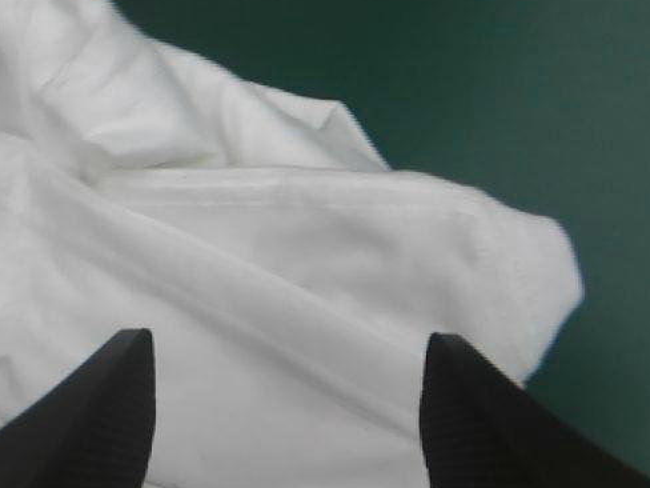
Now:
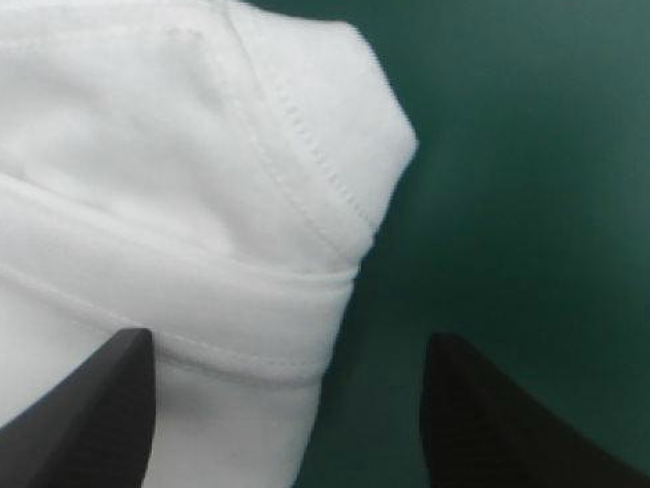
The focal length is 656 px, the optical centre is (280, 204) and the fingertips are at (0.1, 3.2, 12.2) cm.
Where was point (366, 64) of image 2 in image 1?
[563, 245]
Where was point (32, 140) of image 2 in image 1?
[330, 269]
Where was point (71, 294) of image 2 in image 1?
[341, 377]
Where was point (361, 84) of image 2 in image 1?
[559, 258]
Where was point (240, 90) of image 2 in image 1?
[490, 254]
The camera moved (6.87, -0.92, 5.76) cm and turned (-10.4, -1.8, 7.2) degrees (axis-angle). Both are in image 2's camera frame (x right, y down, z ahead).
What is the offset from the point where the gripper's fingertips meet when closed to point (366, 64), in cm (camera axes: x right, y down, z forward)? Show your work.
Match in image 1: (563, 245)
Lens distortion: small
Without the rotation = (563, 245) rotated by (10.4, 1.8, -7.2) degrees = (586, 87)
Disparity in x = 586 - 366 = 220 px
Pixels from centre = 586 - 280 = 306 px
Depth = (focal length * move right - pixels from centre * move ahead) / disparity = (656 * 6.87 - 306 * 5.76) / 220 = (4506.72 - 1762.56) / 220 = 2744.16 / 220 = 12.5 cm
Right of the camera = (x - centre x) * depth / focal length = (366 - 280) * 12.5 / 656 = 1.6 cm
Down from the camera = (y - centre y) * depth / focal length = (64 - 204) * 12.5 / 656 = -2.7 cm
Offset = (right, down, depth) - fingertips = (1.6, -2.7, 12.5) - (0.1, 3.2, 12.2) = (1.5, -5.9, 0.3) cm
Would the fingertips close on that exact spot? no
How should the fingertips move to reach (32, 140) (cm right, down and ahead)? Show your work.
Match in image 1: (330, 269)
Lens distortion: small
Without the rotation = (330, 269) rotated by (10.4, 1.8, -7.2) degrees = (351, 142)
Disparity in x = 351 - 32 = 319 px
Pixels from centre = 351 - 280 = 71 px
Depth = (focal length * move right - pixels from centre * move ahead) / disparity = (656 * 6.87 - 71 * 5.76) / 319 = (4506.72 - 408.96) / 319 = 4097.76 / 319 = 12.8 cm
Right of the camera = (x - centre x) * depth / focal length = (32 - 280) * 12.8 / 656 = -4.8 cm
Down from the camera = (y - centre y) * depth / focal length = (140 - 204) * 12.8 / 656 = -1.2 cm
Offset = (right, down, depth) - fingertips = (-4.8, -1.2, 12.8) - (0.1, 3.2, 12.2) = (-4.9, -4.4, 0.6) cm
Would the fingertips close on that exact spot? no
